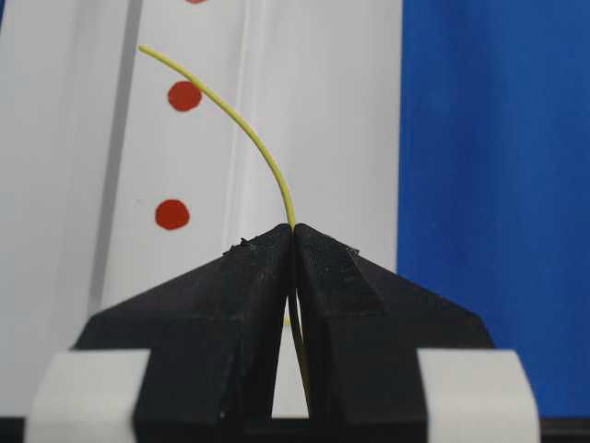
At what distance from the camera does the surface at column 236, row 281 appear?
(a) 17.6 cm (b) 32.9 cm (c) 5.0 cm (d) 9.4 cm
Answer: d
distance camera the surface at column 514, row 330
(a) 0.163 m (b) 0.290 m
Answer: b
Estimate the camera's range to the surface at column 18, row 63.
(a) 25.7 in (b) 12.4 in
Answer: b
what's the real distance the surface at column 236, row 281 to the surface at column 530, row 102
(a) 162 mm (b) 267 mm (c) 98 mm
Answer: b
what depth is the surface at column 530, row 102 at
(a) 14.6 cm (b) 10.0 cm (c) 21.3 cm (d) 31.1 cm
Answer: d
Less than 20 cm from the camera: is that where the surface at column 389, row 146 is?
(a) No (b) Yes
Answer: a
